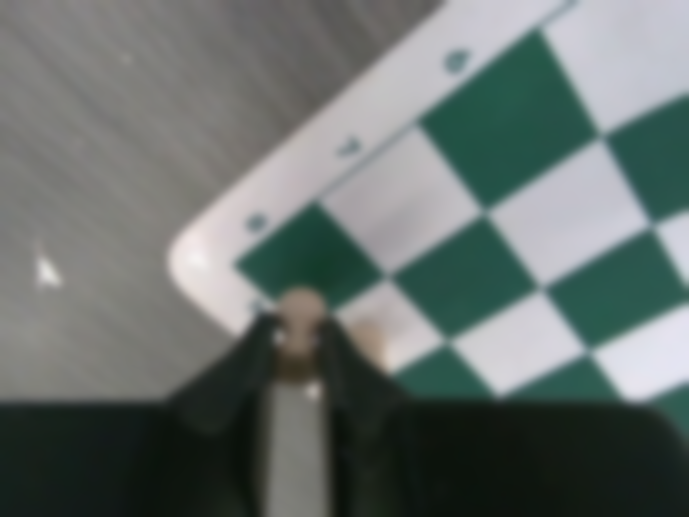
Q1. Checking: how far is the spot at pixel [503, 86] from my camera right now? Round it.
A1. 13 centimetres

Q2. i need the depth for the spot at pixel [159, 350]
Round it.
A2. 17 centimetres

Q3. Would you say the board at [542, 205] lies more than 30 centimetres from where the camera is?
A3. no

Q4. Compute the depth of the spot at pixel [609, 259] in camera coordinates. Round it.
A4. 16 centimetres

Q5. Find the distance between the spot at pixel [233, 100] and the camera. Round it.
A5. 13 centimetres

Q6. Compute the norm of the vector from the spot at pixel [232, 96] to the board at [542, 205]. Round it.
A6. 10 centimetres

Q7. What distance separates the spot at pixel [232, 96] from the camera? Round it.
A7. 13 centimetres

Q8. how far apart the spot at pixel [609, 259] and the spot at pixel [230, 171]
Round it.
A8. 12 centimetres

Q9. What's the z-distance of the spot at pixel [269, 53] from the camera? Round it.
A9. 12 centimetres

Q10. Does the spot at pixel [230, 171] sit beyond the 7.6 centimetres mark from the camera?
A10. yes

